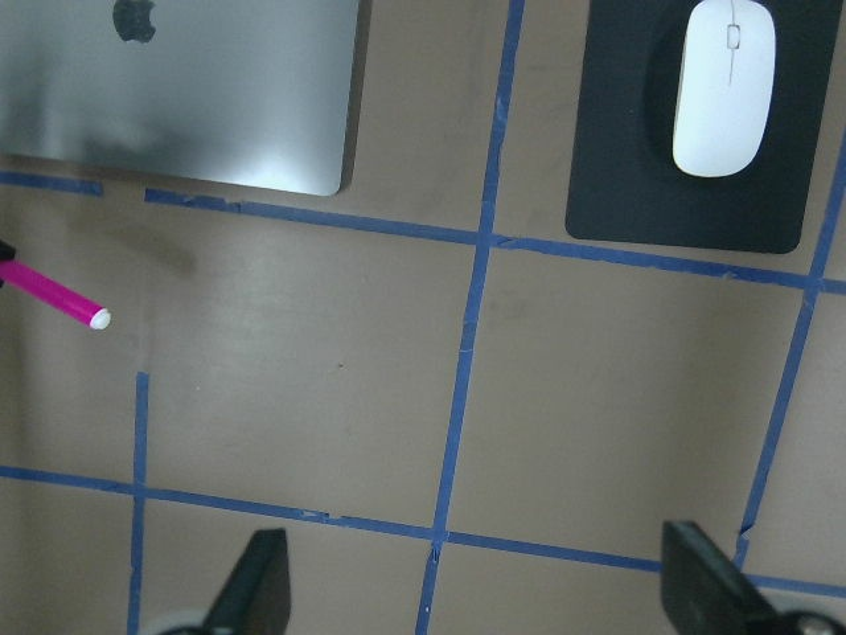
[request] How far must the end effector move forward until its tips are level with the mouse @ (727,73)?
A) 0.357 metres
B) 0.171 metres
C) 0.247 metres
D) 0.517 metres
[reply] C
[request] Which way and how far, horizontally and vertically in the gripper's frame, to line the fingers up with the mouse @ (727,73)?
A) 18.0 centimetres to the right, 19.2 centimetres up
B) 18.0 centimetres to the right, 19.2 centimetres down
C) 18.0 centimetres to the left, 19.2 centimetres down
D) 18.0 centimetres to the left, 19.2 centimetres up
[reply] A
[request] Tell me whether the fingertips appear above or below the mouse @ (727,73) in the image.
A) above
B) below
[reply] B
